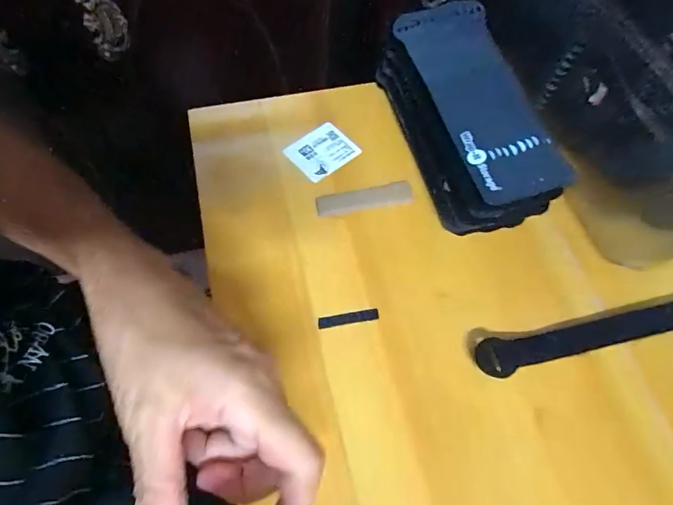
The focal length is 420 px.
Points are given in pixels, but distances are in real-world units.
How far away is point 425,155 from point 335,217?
3.83 inches

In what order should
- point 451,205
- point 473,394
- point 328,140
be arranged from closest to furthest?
point 473,394 < point 451,205 < point 328,140

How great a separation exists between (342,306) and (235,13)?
33.7cm

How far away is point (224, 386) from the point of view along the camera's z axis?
0.170 metres

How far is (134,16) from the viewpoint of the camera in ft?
1.408

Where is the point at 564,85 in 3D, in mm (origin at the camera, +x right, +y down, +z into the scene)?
(200, -147, 381)

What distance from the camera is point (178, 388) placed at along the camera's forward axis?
17.0 cm

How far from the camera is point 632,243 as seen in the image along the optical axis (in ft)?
1.227

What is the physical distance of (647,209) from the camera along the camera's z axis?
375 millimetres

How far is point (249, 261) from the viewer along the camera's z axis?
34.1cm

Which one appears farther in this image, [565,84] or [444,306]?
[565,84]

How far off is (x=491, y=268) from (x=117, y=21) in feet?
1.456

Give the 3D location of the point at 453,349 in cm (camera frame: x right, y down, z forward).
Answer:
(8.8, 7.4, 32.3)

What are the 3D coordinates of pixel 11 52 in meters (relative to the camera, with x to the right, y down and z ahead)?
(-0.338, -0.208, 0.423)

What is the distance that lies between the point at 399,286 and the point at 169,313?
0.205 meters

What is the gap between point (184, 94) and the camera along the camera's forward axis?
20.27 inches

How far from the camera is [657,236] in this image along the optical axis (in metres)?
0.378

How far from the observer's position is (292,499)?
17.2 centimetres

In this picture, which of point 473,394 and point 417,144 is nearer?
point 473,394

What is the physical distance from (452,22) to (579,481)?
38.4 centimetres

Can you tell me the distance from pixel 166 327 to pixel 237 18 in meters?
0.394

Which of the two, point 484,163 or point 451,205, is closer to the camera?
point 484,163

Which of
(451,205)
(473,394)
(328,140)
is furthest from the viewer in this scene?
(328,140)
